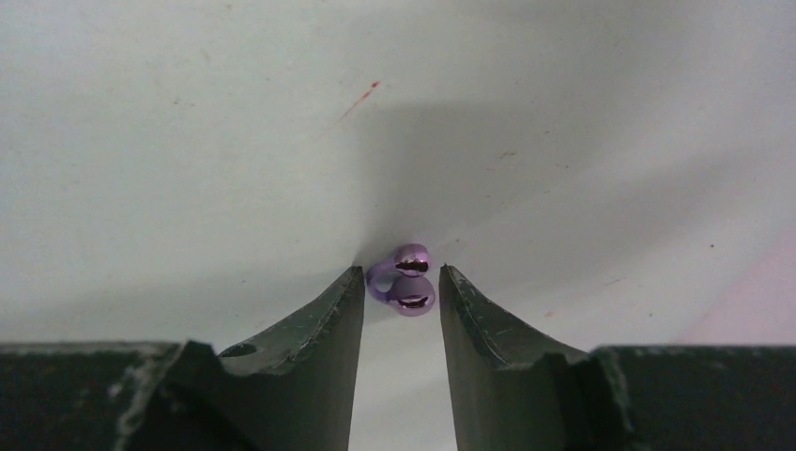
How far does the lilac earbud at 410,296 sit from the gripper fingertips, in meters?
about 0.011 m
